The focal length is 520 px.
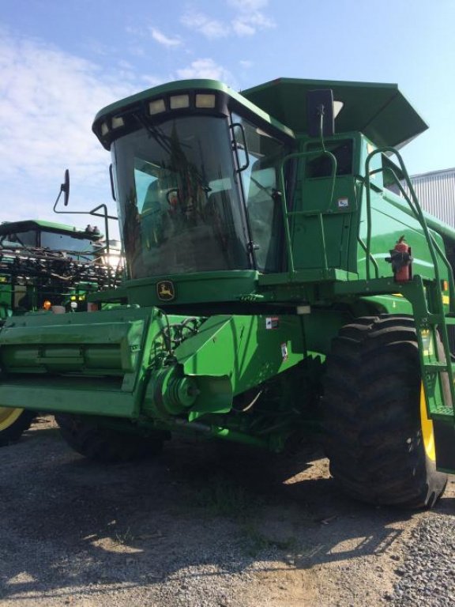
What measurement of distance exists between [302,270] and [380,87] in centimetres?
189

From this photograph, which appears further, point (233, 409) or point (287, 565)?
point (233, 409)

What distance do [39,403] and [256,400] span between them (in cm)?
139

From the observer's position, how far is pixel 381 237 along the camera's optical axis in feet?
15.2

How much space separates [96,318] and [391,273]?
2895 mm

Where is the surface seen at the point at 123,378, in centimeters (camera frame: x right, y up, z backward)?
(-58, -42, -290)

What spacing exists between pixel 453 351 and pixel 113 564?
6.16 meters

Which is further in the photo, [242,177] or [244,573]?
[242,177]

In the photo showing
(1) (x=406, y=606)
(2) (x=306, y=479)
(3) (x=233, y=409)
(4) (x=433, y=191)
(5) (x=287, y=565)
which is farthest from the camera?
(4) (x=433, y=191)

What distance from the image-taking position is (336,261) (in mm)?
4141

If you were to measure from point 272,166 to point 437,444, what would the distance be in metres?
2.39

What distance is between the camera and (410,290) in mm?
3441

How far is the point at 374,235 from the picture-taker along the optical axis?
14.5 ft

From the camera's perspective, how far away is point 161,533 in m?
3.20

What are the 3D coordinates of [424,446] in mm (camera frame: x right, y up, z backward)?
(1280, -931, -3406)

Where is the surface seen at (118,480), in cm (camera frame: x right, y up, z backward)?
(-88, -142, -421)

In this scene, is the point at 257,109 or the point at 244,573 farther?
the point at 257,109

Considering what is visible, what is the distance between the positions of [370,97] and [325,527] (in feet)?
11.5

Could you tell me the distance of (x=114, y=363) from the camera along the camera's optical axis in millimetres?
3080

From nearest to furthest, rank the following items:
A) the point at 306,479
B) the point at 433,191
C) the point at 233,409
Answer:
the point at 233,409, the point at 306,479, the point at 433,191

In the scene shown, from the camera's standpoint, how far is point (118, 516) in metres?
3.50

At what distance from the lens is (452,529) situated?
314 centimetres

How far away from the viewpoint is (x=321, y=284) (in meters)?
3.85
